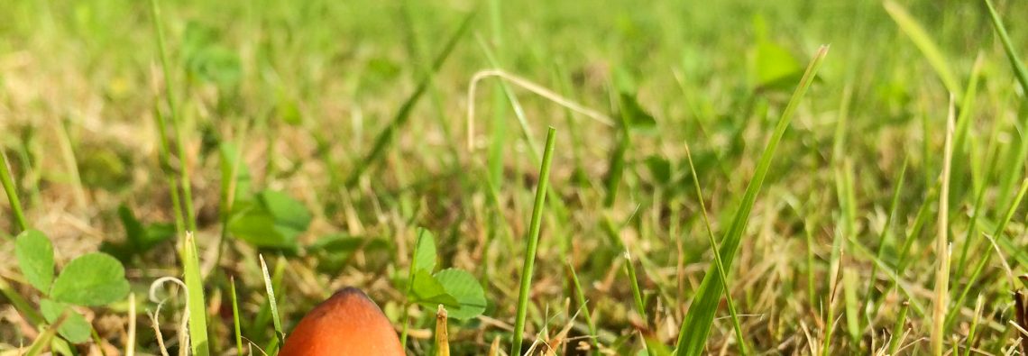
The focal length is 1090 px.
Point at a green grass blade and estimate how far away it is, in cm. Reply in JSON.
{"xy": [408, 104], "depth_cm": 31.3}
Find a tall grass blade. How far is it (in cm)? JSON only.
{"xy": [272, 302], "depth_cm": 21.3}
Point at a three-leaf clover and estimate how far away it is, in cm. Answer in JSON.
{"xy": [68, 283], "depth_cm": 23.2}
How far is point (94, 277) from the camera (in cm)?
23.5
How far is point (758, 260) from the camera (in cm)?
29.3
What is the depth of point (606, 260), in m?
0.294
